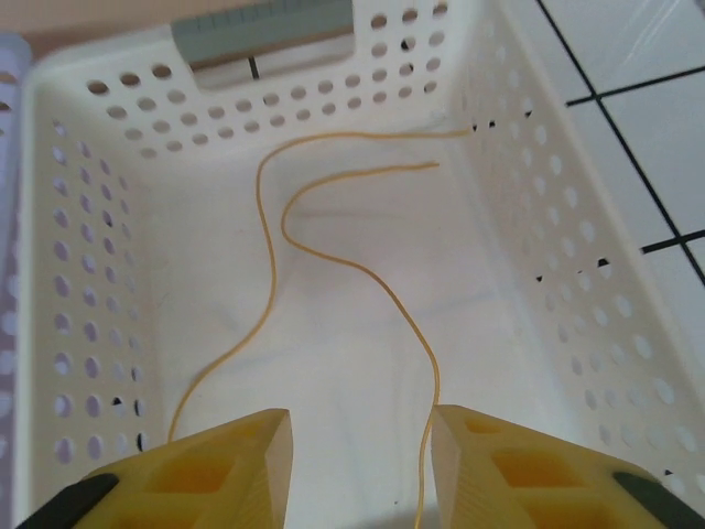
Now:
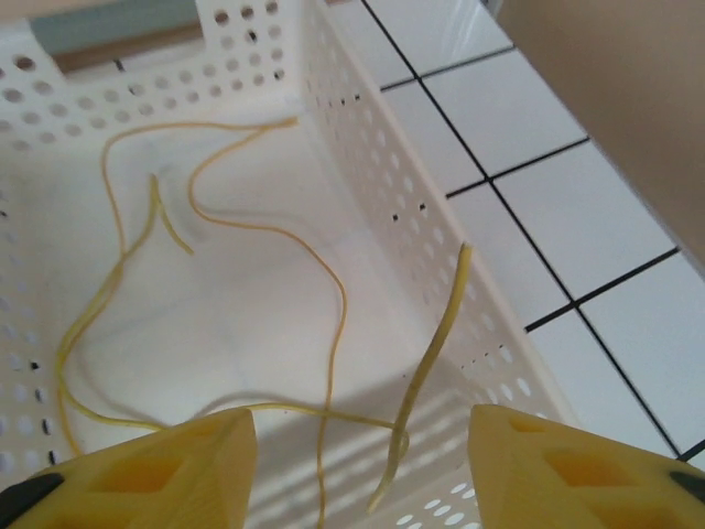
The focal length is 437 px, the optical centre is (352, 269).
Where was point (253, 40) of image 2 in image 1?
[410, 47]
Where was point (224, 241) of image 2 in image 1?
[344, 282]
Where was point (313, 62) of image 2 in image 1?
[477, 78]
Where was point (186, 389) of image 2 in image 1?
hidden
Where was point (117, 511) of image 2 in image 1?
on the gripper
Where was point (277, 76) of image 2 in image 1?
[427, 89]
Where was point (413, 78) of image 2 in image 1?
[590, 97]
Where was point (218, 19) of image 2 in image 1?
[374, 23]
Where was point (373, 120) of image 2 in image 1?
[561, 171]
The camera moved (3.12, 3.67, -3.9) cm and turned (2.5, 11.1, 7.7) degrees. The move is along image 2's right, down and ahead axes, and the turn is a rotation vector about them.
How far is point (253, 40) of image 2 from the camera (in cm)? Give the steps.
Match in image 1: (410, 47)
Lens distortion: small
Without the rotation = (410, 47) rotated by (-2.5, -11.1, -7.7) degrees = (297, 71)
Parallax in x = 297 - 253 = 44 px
Pixels from centre = 297 - 352 = -55 px
Depth = (focal length * move right - pixels from centre * move ahead) / parallax = (437 * 3.12 - (-55) * (-3.9)) / 44 = (1363.44 - 214.5) / 44 = 1148.94 / 44 = 26.1 cm
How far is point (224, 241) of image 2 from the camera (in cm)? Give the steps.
Match in image 1: (344, 282)
Lens distortion: small
Without the rotation = (344, 282) rotated by (-2.5, -11.1, -7.7) degrees = (261, 308)
Parallax in y = 308 - 241 = 67 px
Pixels from centre = 308 - 269 = 39 px
Depth = (focal length * move down - pixels from centre * move ahead) / parallax = (437 * 3.67 - 39 * (-3.9)) / 67 = (1603.79 - (-152.1)) / 67 = 1755.89 / 67 = 26.2 cm
